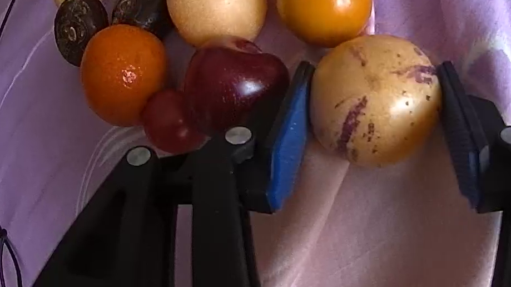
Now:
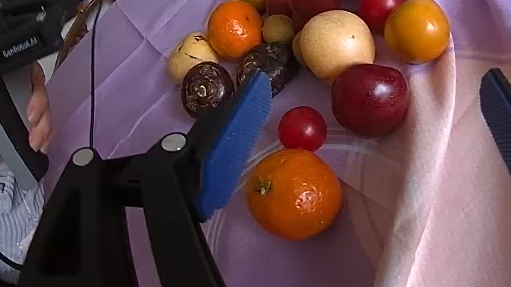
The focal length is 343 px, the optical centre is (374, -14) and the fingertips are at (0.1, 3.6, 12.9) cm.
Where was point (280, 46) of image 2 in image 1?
out of view
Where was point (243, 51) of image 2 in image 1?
out of view
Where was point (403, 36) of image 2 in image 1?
[298, 10]
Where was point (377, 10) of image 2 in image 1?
out of view
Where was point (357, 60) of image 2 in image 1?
[230, 32]
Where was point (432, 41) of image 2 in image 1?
[341, 22]
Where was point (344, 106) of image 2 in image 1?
[196, 102]
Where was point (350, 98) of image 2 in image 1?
[204, 93]
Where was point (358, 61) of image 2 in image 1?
[231, 33]
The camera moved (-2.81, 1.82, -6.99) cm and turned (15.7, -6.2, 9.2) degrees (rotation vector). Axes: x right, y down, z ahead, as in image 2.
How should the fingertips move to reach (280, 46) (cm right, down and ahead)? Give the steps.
Match in image 1: out of view, so can't triangulate
Depth by eye ≈ 22.9 cm
Right of the camera ≈ -6.5 cm
Down from the camera ≈ 4.2 cm
Offset = (right, down, depth) - fingertips = (-6.5, 4.2, 22.9) - (0.1, 3.6, 12.9) = (-6.6, 0.6, 10.0) cm
Between the fingers? no
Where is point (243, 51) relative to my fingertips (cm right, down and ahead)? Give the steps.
Match in image 1: out of view, so can't triangulate
Depth by eye ≈ 24.2 cm
Right of the camera ≈ -9.8 cm
Down from the camera ≈ 4.9 cm
Offset = (right, down, depth) - fingertips = (-9.8, 4.9, 24.2) - (0.1, 3.6, 12.9) = (-9.9, 1.3, 11.3) cm
Between the fingers? no
